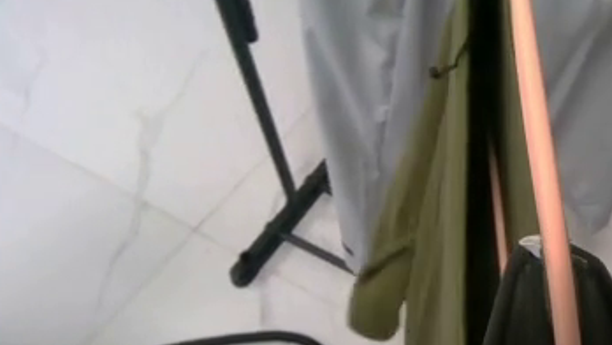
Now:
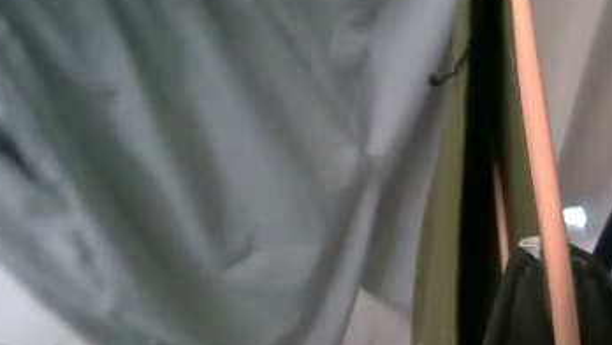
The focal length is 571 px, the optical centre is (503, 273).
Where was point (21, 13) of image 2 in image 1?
out of view
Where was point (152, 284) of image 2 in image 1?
[416, 102]
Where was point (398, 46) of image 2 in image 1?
out of view
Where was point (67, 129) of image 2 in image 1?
out of view
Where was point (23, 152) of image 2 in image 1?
out of view
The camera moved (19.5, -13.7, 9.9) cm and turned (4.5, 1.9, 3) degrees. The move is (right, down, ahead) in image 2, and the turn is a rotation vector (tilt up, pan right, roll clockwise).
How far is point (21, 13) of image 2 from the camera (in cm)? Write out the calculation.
Match in image 1: out of view, so can't triangulate
Depth by eye ≈ 32.0 cm
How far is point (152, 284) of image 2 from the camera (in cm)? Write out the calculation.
Match in image 1: (416, 102)
Lens distortion: small
Without the rotation = (416, 102) rotated by (-4.5, -1.9, -3) degrees = (391, 154)
Shift in x = 391 − 152 = 239 px
Pixels from centre = 391 − 503 = -112 px
Depth = (focal length × move right − pixels from centre × move ahead) / shift = (571 × 19.5 − (-112) × 9.9) / 239 = (11134.5 − (-1108.8)) / 239 = 12243.3 / 239 = 51.2 cm
